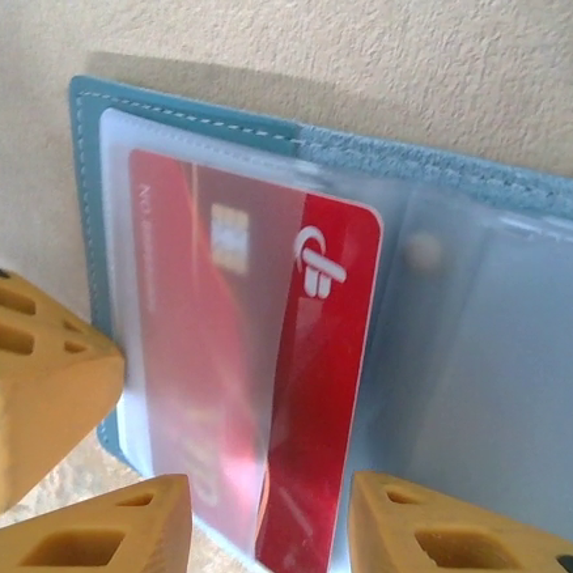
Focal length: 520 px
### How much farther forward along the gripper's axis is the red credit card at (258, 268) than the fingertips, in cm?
1.3 centimetres

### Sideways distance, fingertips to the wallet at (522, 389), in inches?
right: 1.5 inches

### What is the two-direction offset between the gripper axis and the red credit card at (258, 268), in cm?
left: 0.2 centimetres and up: 3.9 centimetres

